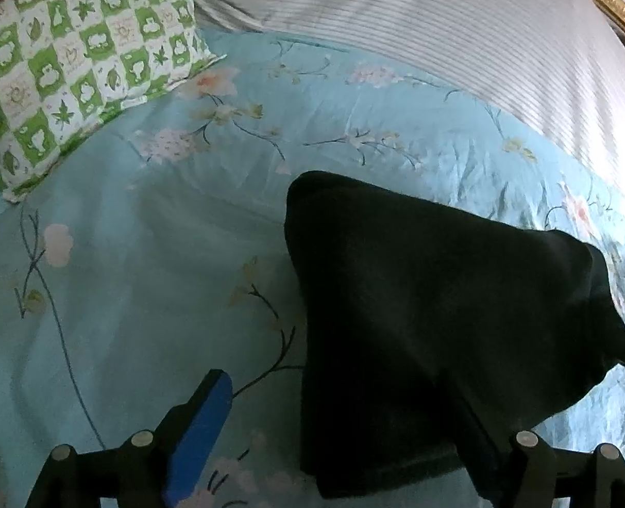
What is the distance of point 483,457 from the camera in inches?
2.56

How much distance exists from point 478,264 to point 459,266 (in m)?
0.013

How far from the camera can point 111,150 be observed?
0.242 meters

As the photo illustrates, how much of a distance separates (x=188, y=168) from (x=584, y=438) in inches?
16.94

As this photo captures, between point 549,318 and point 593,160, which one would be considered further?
point 593,160

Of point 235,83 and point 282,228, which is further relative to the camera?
point 235,83

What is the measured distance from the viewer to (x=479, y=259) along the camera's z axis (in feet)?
0.513

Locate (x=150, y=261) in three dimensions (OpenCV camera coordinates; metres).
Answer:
(-0.109, 0.002, 0.194)

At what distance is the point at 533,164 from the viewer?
0.399 m

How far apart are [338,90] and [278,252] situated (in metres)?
0.284

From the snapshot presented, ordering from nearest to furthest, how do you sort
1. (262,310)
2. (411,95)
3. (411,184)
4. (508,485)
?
(508,485) < (262,310) < (411,184) < (411,95)

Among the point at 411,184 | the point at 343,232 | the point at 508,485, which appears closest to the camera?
the point at 508,485

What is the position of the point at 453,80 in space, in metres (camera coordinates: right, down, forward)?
(0.228, -0.300, 0.442)

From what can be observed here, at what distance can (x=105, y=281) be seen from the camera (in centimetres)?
17.5

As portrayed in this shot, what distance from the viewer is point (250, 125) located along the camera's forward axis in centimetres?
31.5

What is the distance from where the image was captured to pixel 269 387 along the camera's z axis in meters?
0.164

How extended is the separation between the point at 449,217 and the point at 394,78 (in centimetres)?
36.8

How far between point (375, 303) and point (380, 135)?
277 mm

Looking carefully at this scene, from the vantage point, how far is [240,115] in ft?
1.057

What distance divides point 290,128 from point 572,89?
1.736 feet

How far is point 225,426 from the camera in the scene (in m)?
0.144

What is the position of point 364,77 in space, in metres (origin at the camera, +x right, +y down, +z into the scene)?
(0.071, -0.266, 0.418)

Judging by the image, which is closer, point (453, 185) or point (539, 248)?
point (539, 248)
